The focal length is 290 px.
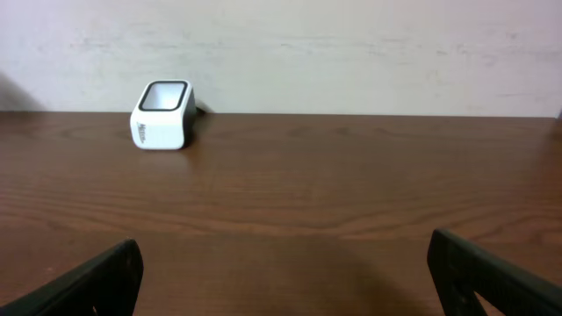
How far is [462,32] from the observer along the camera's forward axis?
0.508 meters

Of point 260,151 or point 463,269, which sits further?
point 260,151

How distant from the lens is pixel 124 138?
516 millimetres

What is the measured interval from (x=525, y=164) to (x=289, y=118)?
40.0cm

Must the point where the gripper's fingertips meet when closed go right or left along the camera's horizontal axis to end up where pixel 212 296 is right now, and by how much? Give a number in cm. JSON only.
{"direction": "left", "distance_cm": 5.9}

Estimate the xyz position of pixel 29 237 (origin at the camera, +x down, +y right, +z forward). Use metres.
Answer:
(0.090, -0.278, 0.315)

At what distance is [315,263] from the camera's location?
28.2 centimetres

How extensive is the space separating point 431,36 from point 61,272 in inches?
25.13

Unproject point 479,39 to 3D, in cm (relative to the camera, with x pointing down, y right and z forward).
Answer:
(-21.4, 36.4, 51.2)

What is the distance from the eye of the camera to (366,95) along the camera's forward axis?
1.891 feet

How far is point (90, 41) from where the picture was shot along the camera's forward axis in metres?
0.548

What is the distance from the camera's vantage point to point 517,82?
1.793ft

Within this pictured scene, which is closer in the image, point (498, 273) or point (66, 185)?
point (498, 273)

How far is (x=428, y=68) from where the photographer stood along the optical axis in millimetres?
543

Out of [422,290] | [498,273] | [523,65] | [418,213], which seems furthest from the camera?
[523,65]

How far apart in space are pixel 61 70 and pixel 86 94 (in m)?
0.061

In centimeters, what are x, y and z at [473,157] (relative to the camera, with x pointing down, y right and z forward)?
(0.1, 31.4, 45.4)

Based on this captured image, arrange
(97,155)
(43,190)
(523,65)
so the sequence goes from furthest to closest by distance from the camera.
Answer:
1. (523,65)
2. (97,155)
3. (43,190)

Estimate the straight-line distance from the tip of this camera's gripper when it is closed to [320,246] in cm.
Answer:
22.0

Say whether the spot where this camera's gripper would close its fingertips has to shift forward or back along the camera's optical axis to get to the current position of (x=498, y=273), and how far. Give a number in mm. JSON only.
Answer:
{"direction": "back", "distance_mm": 29}

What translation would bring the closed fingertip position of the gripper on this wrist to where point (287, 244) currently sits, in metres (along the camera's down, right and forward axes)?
(0.059, 0.010, 0.209)

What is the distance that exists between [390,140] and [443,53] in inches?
7.92

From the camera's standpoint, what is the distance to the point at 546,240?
0.304m

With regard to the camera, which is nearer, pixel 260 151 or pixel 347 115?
pixel 260 151

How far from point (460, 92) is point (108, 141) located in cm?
67.6

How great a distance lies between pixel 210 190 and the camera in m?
0.386

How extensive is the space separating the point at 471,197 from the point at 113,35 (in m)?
0.657
